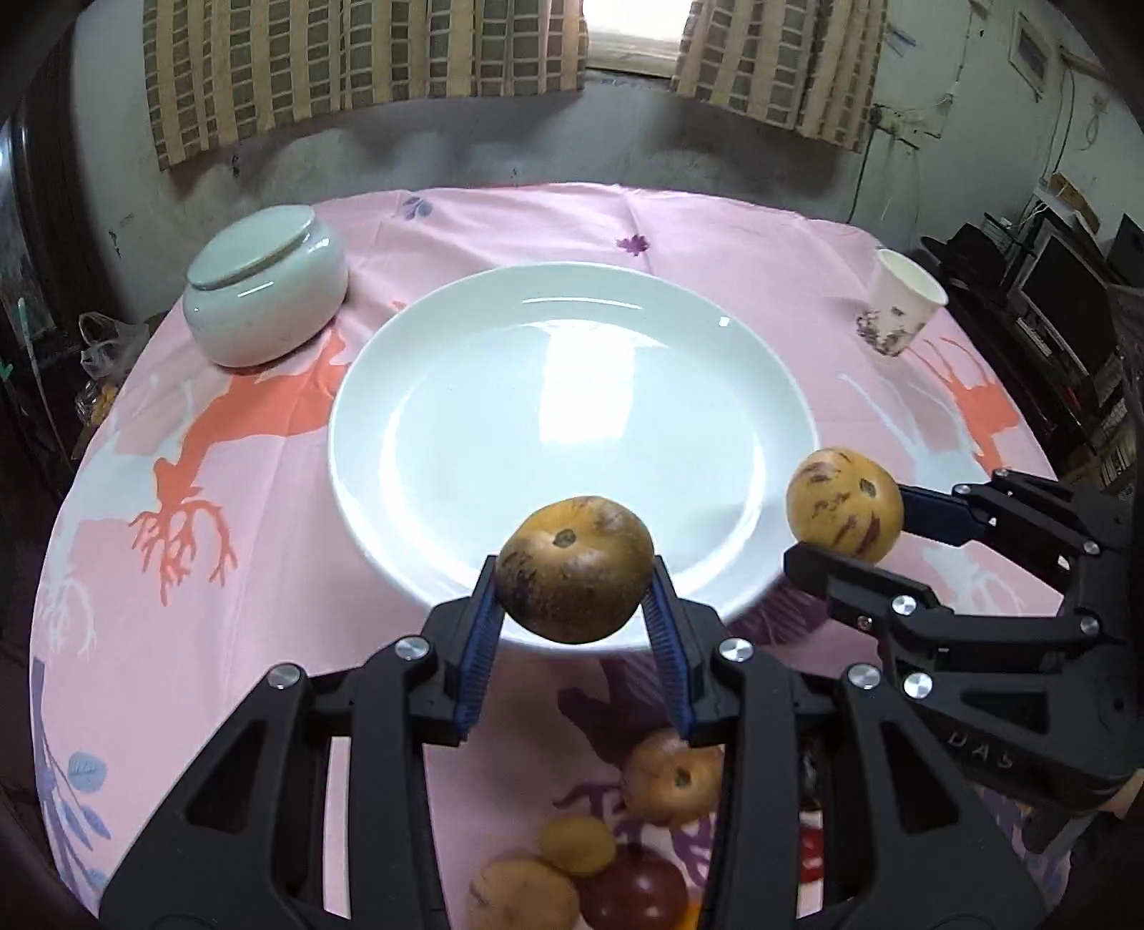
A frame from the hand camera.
Could you tell me the width of the brownish mottled round fruit seen at (573, 573) (cm)? 3.5
Tell me which of the brownish mottled round fruit seen at (573, 573) and the patterned paper cup is more distant from the lens. patterned paper cup
